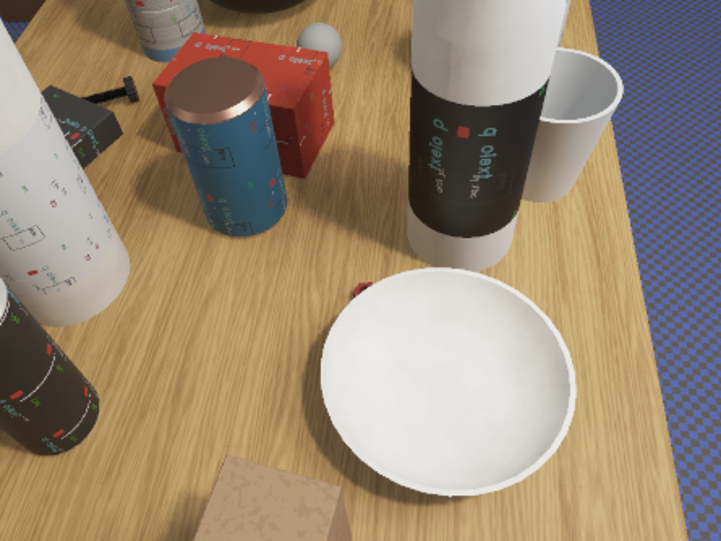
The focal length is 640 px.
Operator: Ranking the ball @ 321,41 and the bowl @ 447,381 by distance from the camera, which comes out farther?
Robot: The more distant is the ball.
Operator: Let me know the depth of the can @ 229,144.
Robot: The camera is 40.4 cm from the can @ 229,144.
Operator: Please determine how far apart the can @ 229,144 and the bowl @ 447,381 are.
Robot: ~20.4 cm
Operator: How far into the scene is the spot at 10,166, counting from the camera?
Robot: About 33.3 cm.
